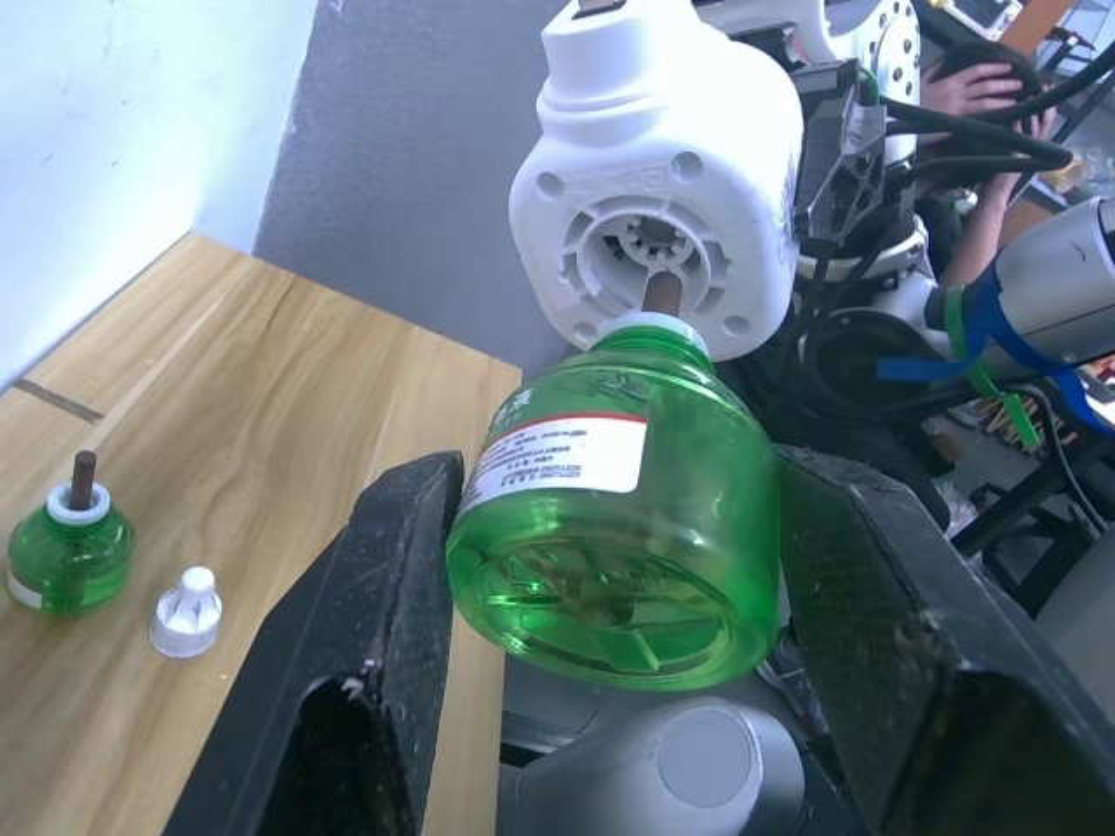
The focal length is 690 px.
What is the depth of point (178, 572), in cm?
32.3
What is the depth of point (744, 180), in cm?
11.2
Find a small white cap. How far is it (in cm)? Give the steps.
Position in the image: (187, 610)
Edge pixels: (158, 604), (219, 620)
Size in the image = √((219 - 158)² + (620 - 604)²) = 63 px
Physical size ≈ 2.6 cm
Depth = focal length · physical size / size in the image = 690 · 2.6 / 63 = 28.5 cm
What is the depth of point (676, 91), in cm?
11.4
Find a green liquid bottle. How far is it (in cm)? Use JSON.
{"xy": [614, 552], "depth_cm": 7.8}
